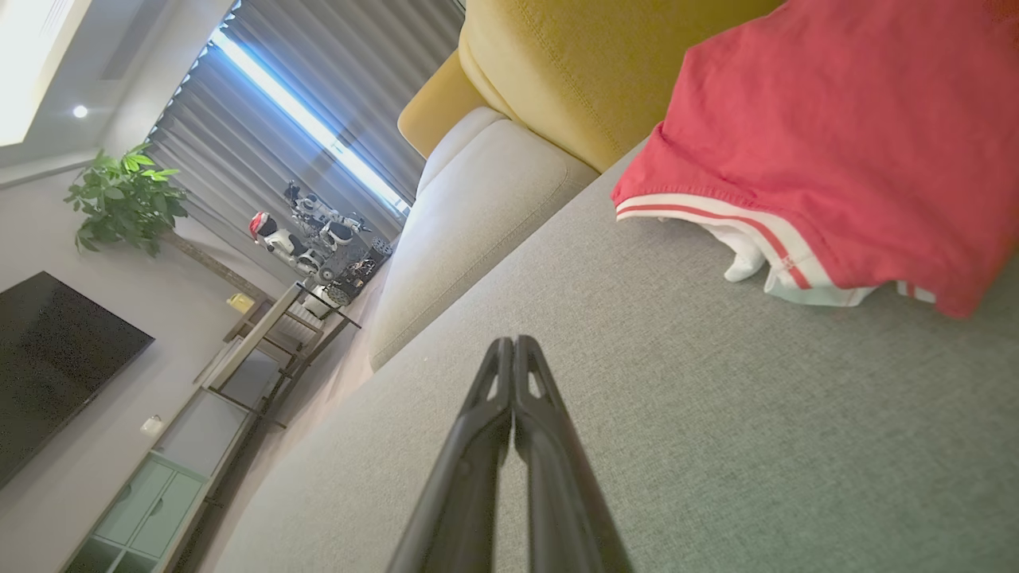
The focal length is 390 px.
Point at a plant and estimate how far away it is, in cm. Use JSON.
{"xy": [129, 200], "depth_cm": 269.8}
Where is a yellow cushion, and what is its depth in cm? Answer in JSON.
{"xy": [571, 62], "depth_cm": 50.0}
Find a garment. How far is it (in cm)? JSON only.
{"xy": [833, 148], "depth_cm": 15.9}
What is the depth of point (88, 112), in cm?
275.5
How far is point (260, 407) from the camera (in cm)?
253.7
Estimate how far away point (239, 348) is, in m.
2.14
